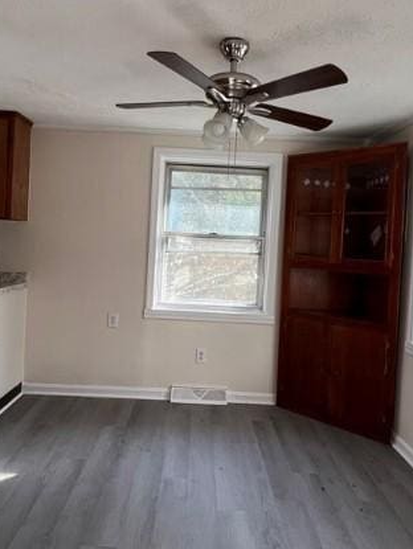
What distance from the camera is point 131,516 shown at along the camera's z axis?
87.9 inches

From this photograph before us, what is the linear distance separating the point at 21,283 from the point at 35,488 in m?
1.75

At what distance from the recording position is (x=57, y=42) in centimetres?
206

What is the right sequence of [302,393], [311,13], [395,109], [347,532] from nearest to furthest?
1. [311,13]
2. [347,532]
3. [395,109]
4. [302,393]

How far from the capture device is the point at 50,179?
3720mm

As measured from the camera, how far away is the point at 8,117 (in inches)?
130

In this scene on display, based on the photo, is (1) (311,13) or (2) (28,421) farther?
(2) (28,421)

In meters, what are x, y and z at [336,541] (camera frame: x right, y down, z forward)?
(0.61, 1.24, 2.11)

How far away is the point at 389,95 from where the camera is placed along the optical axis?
2.65m

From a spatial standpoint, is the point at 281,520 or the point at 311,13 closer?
the point at 311,13

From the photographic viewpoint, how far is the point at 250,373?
3.84 m

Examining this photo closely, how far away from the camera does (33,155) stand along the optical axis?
3.70 metres

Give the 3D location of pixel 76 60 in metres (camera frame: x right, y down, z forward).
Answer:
(-0.69, -1.14, 2.25)

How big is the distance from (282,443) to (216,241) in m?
1.70

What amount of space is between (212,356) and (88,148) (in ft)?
6.85

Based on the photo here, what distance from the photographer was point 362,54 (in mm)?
2071

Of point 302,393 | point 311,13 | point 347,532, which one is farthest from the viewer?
point 302,393

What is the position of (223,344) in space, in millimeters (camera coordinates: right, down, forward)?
(140, 594, 3825)

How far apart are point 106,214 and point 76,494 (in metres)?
2.17

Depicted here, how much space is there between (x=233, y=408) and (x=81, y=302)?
5.18 ft

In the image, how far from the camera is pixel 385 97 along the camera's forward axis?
2.67m

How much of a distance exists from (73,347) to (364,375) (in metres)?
2.38

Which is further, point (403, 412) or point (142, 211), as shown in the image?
point (142, 211)
